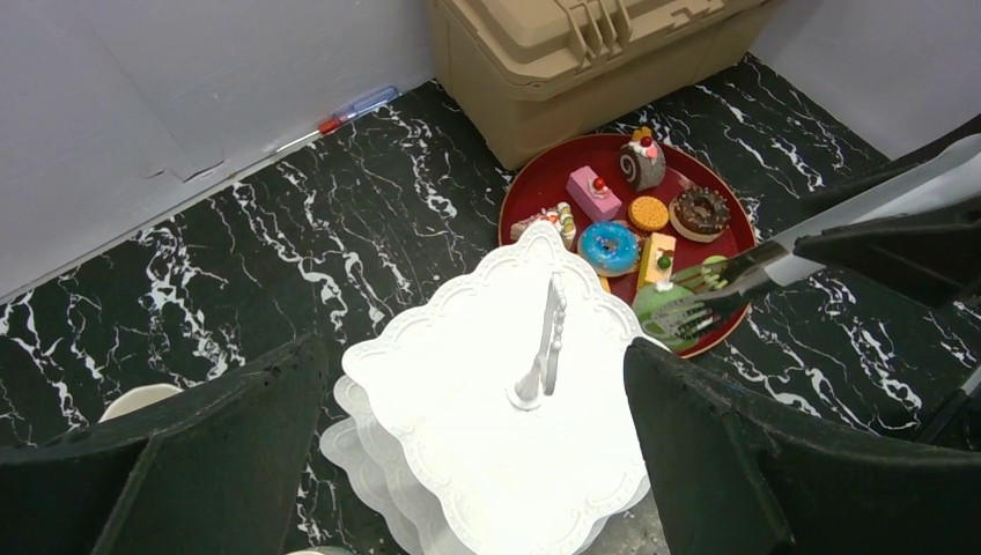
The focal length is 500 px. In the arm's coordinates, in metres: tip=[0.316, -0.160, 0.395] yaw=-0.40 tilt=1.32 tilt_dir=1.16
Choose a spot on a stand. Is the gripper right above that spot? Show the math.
Stand: at (509, 439)
Spot straight below the gripper: (463, 417)
Offset right in the image: about 0.024 m
Offset up in the image: about -0.010 m
Image right, in the arm's axes = (cos(yaw), sin(yaw)) = (cos(-0.40), sin(-0.40)) = (0.921, -0.389)
Image up, in the arm's axes = (-sin(yaw), cos(yaw)) = (0.389, 0.921)
Move = offset right * image right + offset up * image up = 0.024 * (0.921, -0.389) + (-0.010) * (0.389, 0.921) = (0.018, -0.019) m
New position = tip + move = (0.316, -0.160) + (0.018, -0.019) = (0.334, -0.179) m
Length of the move = sqrt(0.018^2 + (-0.019)^2) = 0.026 m
Lined up (within 0.02 m)? 0.026 >= 0.02, so no
